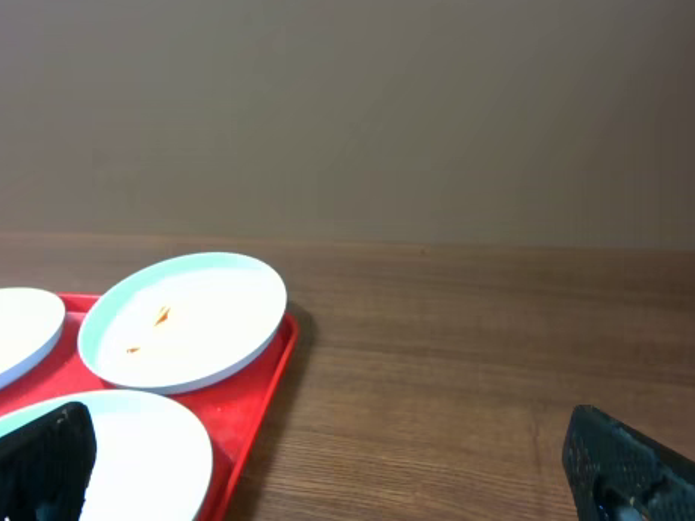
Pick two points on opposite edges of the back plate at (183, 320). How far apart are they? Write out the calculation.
Actual size ≈ 17.8 cm
Edges: (81, 358), (285, 290)
Apparent size = sqrt((285 - 81)^2 + (358 - 290)^2) = 215 px
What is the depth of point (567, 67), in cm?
50.7
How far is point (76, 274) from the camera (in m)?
0.59
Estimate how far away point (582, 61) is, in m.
0.50
